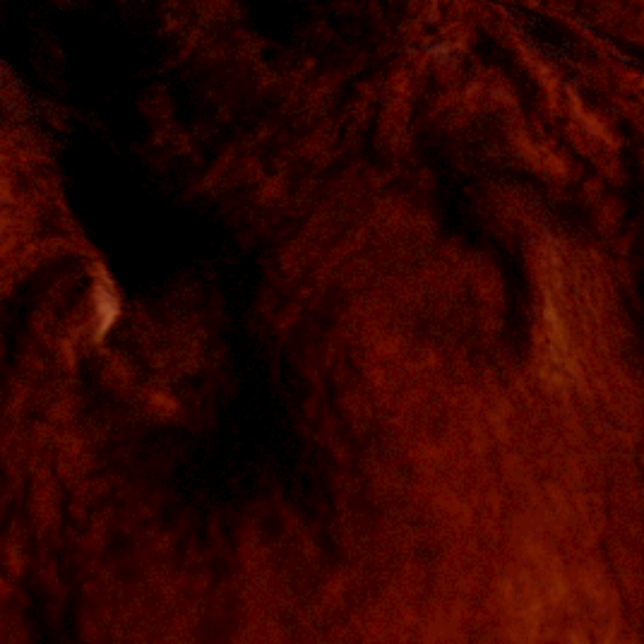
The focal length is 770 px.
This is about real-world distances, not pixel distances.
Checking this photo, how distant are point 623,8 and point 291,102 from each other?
2.10 m

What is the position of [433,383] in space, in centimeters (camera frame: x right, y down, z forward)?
(36, 19, 240)

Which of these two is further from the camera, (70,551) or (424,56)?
(424,56)

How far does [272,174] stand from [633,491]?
2219 mm

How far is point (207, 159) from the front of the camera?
4.09 m

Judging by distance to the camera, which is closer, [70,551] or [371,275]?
[70,551]

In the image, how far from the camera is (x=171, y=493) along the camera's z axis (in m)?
2.32

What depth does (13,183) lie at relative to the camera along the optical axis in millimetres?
3164

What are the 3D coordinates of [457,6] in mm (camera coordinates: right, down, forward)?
(806, -1841, 4373)

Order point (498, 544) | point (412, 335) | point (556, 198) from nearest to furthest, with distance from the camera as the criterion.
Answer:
point (498, 544), point (412, 335), point (556, 198)

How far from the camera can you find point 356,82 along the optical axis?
13.5 feet

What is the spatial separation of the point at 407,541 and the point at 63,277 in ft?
5.06

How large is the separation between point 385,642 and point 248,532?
0.50 m

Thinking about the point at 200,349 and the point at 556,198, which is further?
the point at 556,198

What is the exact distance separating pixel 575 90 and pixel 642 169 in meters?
0.60

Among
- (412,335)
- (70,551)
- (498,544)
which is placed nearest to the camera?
(498,544)

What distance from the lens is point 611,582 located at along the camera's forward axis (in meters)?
2.12

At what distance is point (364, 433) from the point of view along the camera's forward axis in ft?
7.50

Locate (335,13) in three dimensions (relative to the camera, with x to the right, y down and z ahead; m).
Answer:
(0.12, -2.10, 5.23)

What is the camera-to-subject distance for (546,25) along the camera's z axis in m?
4.13

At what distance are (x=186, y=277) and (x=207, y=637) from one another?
1.50 m

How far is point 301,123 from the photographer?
13.9ft

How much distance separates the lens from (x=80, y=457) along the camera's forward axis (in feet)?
8.15
